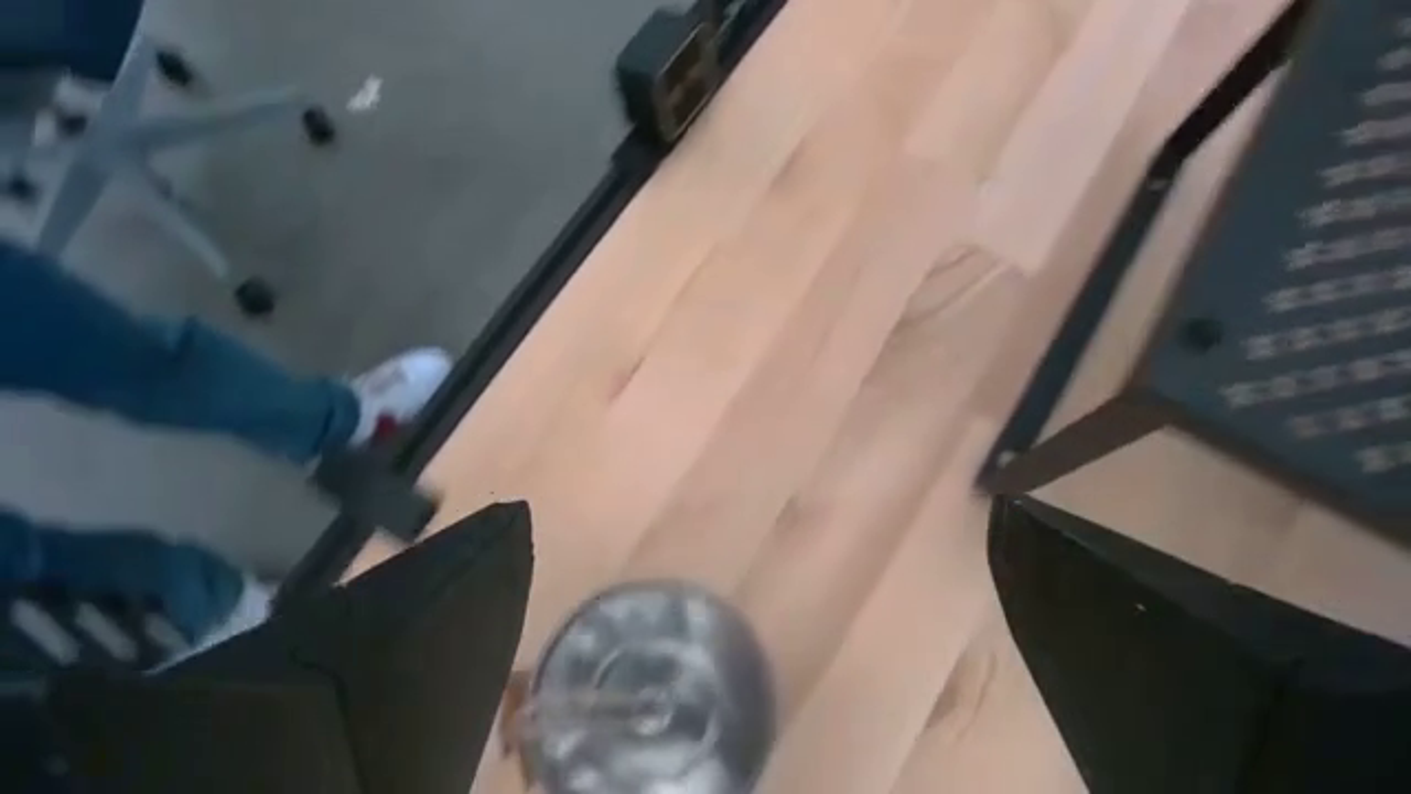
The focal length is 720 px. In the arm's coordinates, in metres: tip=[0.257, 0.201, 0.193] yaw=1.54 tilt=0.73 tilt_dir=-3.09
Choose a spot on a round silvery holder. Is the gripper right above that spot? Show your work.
Round silvery holder: pixel (669, 673)
Where the gripper would land: (758, 624)
Error right in the picture ≈ -0.025 m
Error up in the picture ≈ -0.021 m
Picture right, in the arm's axes = (cos(yaw), sin(yaw)) = (cos(1.54), sin(1.54)) = (0.031, 1.000)
Picture up, in the arm's axes = (-sin(yaw), cos(yaw)) = (-1.000, 0.031)
Move = error right · picture right + error up · picture up = -0.025 · (0.031, 1.000) + (-0.021) · (-1.000, 0.031) = (0.020, -0.026) m
New position = tip + move = (0.257, 0.201) + (0.020, -0.026) = (0.277, 0.175) m
Distance to move = √(0.020² + (-0.026)²) = 0.033 m
Lined up (within 0.02 m)? 0.033 ≥ 0.02, so no
